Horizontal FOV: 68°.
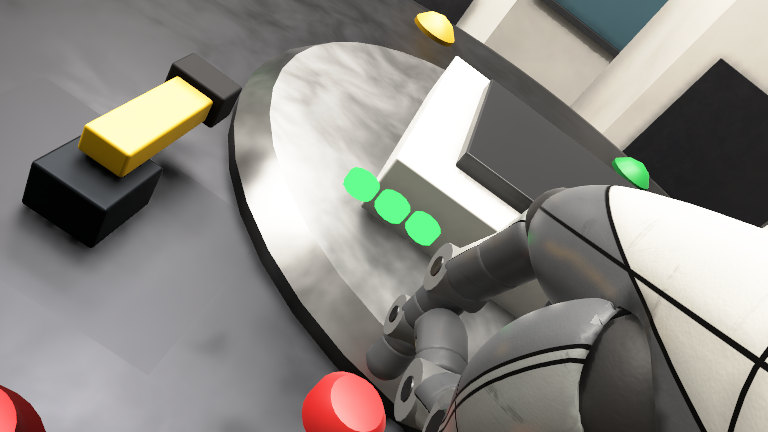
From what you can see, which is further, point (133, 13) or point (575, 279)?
point (133, 13)

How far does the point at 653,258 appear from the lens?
8.5 centimetres

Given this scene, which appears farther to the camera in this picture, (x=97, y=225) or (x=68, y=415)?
(x=97, y=225)

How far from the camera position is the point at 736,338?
2.53 inches

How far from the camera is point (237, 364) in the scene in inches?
12.20

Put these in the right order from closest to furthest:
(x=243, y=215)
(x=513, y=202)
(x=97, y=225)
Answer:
(x=97, y=225) < (x=243, y=215) < (x=513, y=202)

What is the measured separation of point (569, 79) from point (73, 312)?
3.35 m

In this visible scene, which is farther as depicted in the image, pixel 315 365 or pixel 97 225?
pixel 315 365

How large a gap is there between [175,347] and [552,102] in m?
0.83

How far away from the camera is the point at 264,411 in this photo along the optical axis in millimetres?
300

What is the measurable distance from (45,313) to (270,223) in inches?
5.44

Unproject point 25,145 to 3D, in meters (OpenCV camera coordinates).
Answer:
(-0.206, -0.041, 0.331)

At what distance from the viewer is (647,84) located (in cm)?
170.4

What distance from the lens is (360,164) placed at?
0.45 metres

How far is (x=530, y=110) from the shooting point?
55.9 centimetres

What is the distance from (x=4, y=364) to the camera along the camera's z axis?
0.25 meters

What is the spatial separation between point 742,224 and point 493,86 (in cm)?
47.8

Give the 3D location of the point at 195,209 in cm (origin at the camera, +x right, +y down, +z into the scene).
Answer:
(-12.1, -0.4, 36.9)

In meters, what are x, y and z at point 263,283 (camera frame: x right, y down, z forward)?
(-0.075, 0.042, 0.358)

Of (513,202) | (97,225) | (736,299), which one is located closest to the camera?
(736,299)

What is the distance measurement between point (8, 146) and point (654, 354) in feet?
1.17

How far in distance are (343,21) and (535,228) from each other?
0.65 metres

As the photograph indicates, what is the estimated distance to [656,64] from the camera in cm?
174.3
